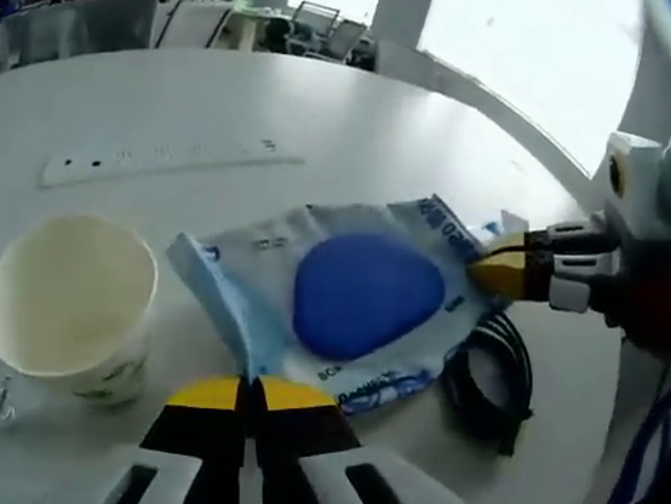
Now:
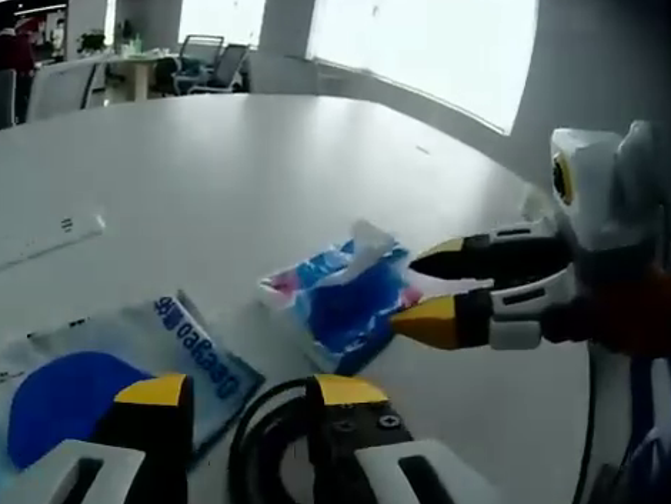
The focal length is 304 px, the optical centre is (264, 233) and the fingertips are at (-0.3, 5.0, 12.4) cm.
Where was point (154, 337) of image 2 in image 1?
[422, 232]
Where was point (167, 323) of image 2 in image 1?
[431, 222]
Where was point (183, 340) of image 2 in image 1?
[448, 237]
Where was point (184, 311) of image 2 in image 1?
[446, 213]
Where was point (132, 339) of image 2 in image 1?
[400, 232]
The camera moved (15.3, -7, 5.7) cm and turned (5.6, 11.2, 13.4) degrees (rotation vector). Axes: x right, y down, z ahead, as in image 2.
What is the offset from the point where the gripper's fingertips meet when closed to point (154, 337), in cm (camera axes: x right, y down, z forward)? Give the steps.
In image 1: (422, 232)
Lens distortion: too large to triangulate
Depth by eye ≈ 19.5 cm
Right of the camera ≈ -7.7 cm
Down from the camera ≈ 7.3 cm
Offset = (right, down, depth) - fingertips = (-7.7, 7.3, 19.5) - (-0.3, 5.0, 12.4) = (-7.4, 2.3, 7.1) cm
Between the fingers? no
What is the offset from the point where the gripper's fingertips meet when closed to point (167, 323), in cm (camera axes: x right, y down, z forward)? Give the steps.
In image 1: (431, 222)
Lens distortion: too large to triangulate
Depth by eye ≈ 20.2 cm
Right of the camera ≈ -6.9 cm
Down from the camera ≈ 6.4 cm
Offset = (right, down, depth) - fingertips = (-6.9, 6.4, 20.2) - (-0.3, 5.0, 12.4) = (-6.6, 1.4, 7.8) cm
Between the fingers? no
